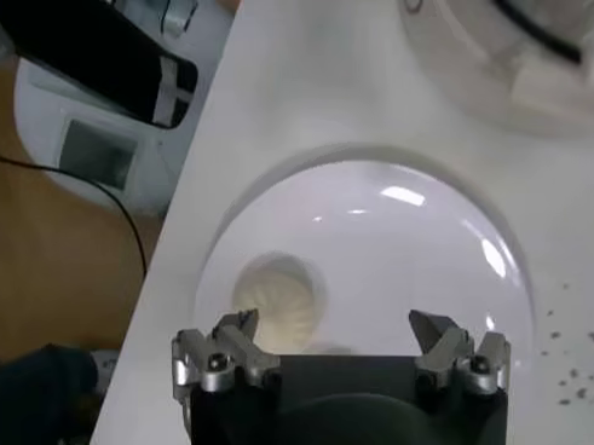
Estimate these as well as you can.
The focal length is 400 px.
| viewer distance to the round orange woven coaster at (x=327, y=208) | Not in this picture |
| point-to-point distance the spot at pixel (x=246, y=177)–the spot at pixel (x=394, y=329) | 21.0 centimetres |
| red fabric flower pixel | Red fabric flower not visible |
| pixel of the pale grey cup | Can't see any pale grey cup |
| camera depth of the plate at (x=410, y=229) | 38.5 centimetres |
